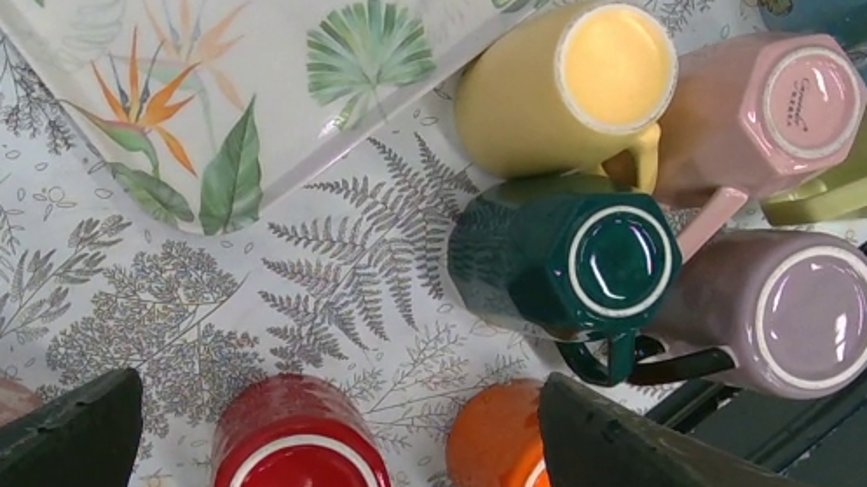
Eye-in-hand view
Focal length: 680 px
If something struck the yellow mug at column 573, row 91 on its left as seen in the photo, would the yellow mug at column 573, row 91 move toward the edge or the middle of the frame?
the edge
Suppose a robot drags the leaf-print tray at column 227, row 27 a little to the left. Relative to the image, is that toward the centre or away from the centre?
away from the centre
